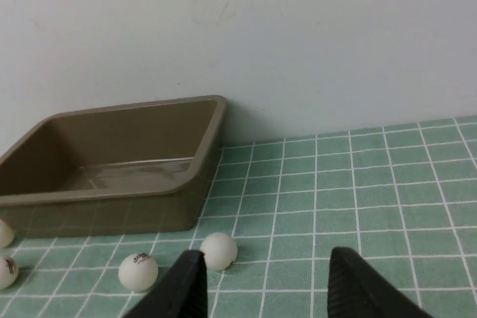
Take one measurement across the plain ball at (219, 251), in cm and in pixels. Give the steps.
Real span ≈ 3.9 cm
Edges: (212, 233), (226, 268)
Span in the image = sqrt((226 - 212)^2 + (268 - 233)^2) = 38 px
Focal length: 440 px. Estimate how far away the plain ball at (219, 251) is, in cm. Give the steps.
Distance = focal length * real span / span in the image = 440 * 3.9 / 38 = 45.2 cm
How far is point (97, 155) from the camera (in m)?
0.721
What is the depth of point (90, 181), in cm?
68.2
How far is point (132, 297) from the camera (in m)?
0.466
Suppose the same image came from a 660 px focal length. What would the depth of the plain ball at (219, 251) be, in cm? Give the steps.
Distance = focal length * real span / span in the image = 660 * 3.9 / 38 = 67.7 cm
